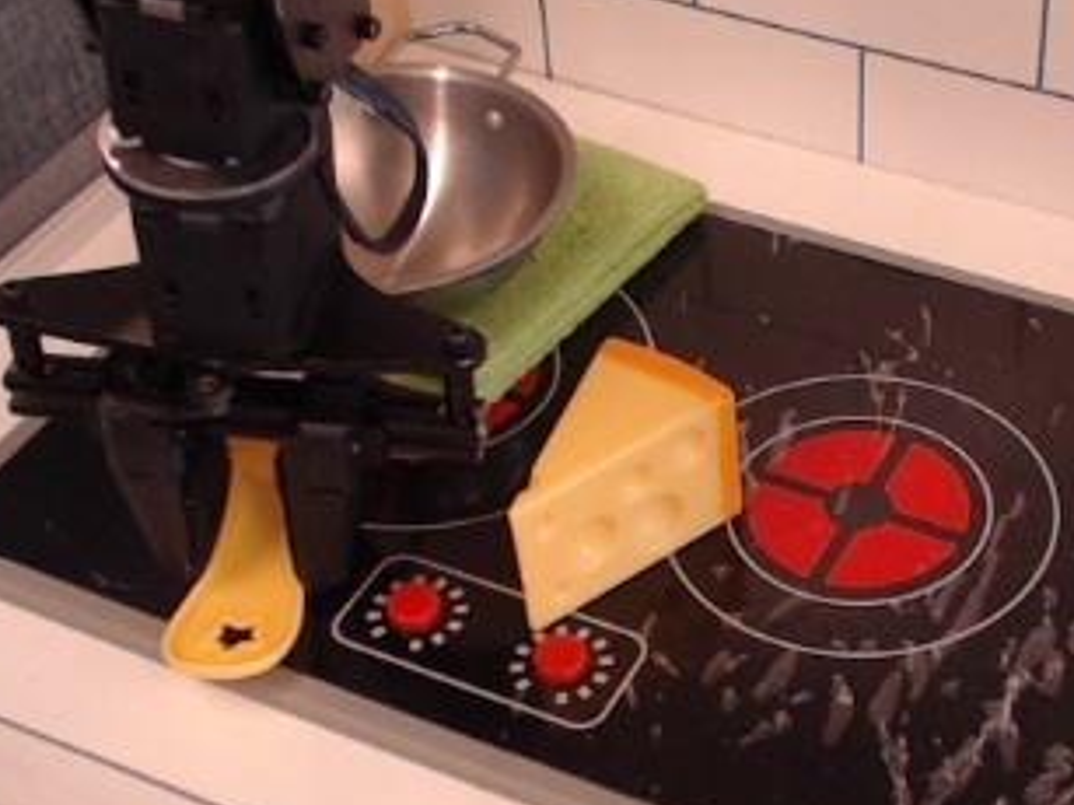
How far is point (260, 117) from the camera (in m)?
0.399
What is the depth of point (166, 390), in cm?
45.2
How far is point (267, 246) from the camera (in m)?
0.416
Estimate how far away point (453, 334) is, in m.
0.446
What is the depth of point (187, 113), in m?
0.396
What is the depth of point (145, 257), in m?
0.419
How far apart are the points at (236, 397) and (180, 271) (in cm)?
3.9
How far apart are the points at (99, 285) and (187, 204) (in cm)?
5.8
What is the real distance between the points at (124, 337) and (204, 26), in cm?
8.0
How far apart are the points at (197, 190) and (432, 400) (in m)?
0.077
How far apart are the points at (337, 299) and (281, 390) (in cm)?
2.3
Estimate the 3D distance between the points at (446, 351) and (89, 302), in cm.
7.5
